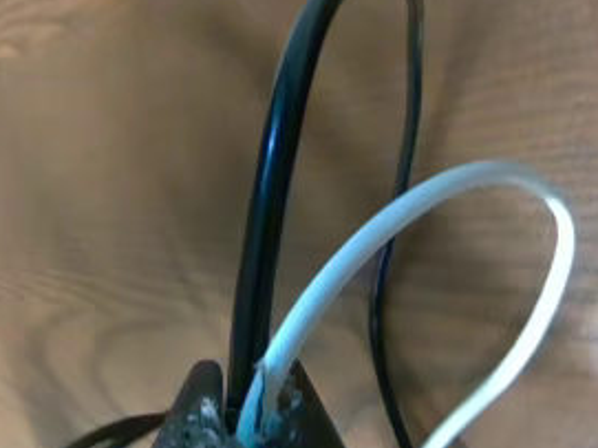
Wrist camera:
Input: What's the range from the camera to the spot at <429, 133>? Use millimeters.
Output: roughly 241 mm
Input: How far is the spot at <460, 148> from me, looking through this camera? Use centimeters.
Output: roughly 23.3 cm
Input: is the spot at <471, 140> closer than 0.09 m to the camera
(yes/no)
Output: no
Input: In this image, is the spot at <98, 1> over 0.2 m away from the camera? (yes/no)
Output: yes
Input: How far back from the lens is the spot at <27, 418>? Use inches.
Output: roughly 20.9 in
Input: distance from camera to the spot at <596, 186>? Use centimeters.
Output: roughly 20.3 cm
